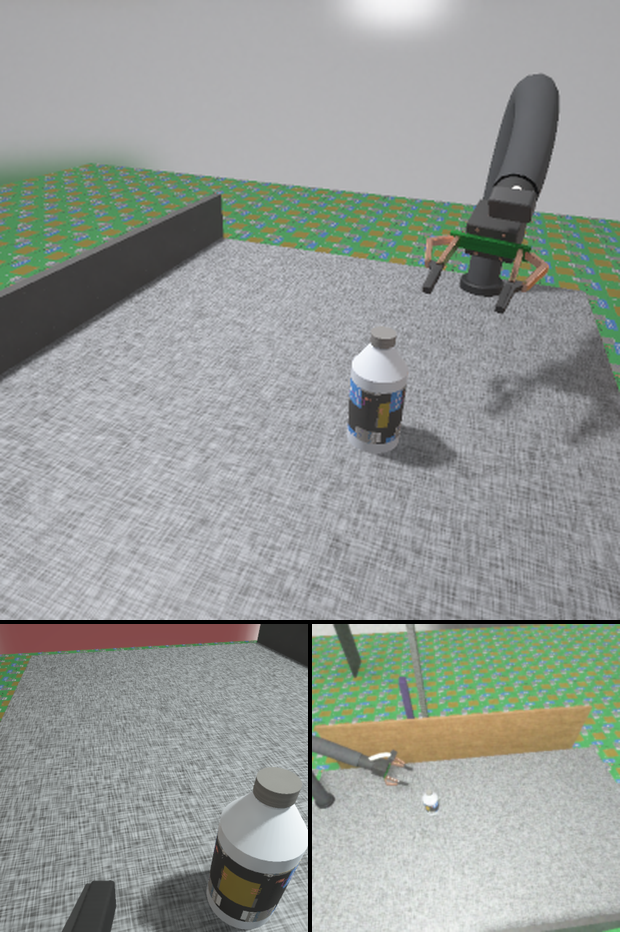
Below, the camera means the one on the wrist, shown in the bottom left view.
Say the depth of the bottle at (257, 850). Tell me briefly.
Answer:
Maybe 19.6cm.
What is the direct line distance between the spot at pixel (121, 866) and the spot at pixel (177, 930)? Tell me briefly.
Answer:
Just about 9.3cm.
What depth would a depth sensor at the camera report for the spot at pixel (177, 930)? Tell me briefly.
Answer:
Around 25.9cm.
Distance of the spot at pixel (121, 866) from the lens? Tell me briefly.
Answer:
Around 31.6cm.
Tell me how far into the scene the spot at pixel (303, 895) sits, measured from the camera. Answer in a sentence.
Answer:
It's roughly 28.4cm from the lens.
what is distance of the spot at pixel (300, 891) to the camera
Tell me briefly.
Answer:
Depth: 28.8cm.
How far off is the spot at pixel (63, 904) from whoever took this picture? Answer in a sentence.
Answer:
The camera is 28.2cm from the spot at pixel (63, 904).
Estimate, in the real 3D scene, the distance from the spot at pixel (210, 812) to the spot at pixel (63, 904). Tell me briefly.
Answer:
roughly 21.2cm
